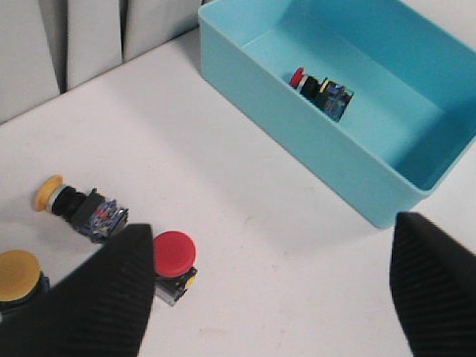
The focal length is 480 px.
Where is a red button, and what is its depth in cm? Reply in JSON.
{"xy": [173, 246], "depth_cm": 39.0}
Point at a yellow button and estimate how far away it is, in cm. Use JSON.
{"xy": [13, 274], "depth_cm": 35.1}
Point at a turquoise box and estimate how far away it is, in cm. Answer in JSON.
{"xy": [426, 93], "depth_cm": 65.7}
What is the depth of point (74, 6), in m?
0.451
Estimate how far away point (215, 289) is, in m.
0.451
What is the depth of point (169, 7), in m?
0.568
